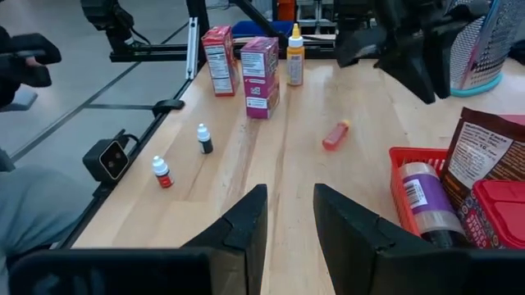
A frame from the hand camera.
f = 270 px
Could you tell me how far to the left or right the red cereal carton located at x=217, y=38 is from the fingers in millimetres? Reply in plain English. 93 millimetres left.
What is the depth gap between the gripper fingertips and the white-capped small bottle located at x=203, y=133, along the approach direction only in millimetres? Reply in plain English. Looks like 282 millimetres.
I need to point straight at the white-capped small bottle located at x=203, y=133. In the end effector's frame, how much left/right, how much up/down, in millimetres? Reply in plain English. Move the gripper 101 millimetres left and 62 millimetres down.
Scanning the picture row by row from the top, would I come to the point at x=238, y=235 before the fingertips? No.
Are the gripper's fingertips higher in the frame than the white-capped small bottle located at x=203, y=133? No.
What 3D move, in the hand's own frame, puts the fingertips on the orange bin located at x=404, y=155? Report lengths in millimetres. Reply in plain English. Measured from the fingertips in the tool frame, the orange bin located at x=404, y=155 lies 154 millimetres right, 60 millimetres down and 191 millimetres forward.
